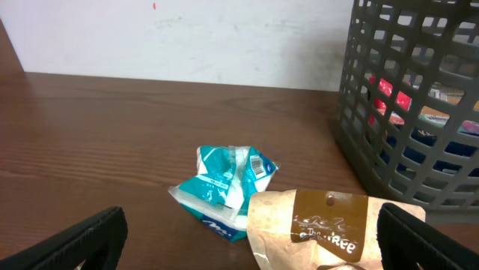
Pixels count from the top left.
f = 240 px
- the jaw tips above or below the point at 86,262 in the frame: Above.
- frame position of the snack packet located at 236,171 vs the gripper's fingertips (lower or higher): Higher.
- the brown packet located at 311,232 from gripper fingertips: 15.9 cm.
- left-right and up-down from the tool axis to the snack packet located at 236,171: Left by 0.4 cm, down by 8.1 cm.
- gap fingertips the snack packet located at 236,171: 17.2 cm.
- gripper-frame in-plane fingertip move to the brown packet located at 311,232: Right by 6.7 cm, down by 10.9 cm.
